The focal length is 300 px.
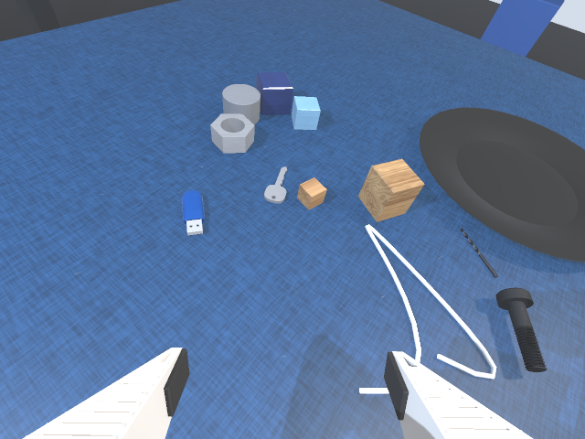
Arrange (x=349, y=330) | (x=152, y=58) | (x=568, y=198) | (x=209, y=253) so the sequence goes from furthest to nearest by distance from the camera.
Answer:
(x=152, y=58) → (x=568, y=198) → (x=209, y=253) → (x=349, y=330)

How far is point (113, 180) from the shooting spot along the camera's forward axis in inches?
10.78

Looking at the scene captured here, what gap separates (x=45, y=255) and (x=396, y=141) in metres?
0.357

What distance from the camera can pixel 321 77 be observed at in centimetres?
43.6

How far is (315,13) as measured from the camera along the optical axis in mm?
585

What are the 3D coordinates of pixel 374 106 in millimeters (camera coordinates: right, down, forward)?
(109, -150, 406)

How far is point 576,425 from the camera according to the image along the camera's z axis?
199 mm

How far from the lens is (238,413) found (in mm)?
179

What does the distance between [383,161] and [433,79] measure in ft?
0.791

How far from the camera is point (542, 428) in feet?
0.640

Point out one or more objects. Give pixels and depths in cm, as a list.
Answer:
- plug (193, 211): 25.5 cm
- cube (312, 193): 27.0 cm
- block (389, 189): 25.3 cm
- bolt (522, 326): 22.0 cm
- key (276, 189): 28.8 cm
- nut (232, 139): 30.2 cm

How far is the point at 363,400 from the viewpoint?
0.192 metres

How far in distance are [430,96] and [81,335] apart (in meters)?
0.488

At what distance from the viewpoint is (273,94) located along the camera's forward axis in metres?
0.343

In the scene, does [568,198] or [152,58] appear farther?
[152,58]

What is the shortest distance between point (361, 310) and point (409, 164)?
7.46 inches

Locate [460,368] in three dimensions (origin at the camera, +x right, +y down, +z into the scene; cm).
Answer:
(11.5, 10.2, 20.9)
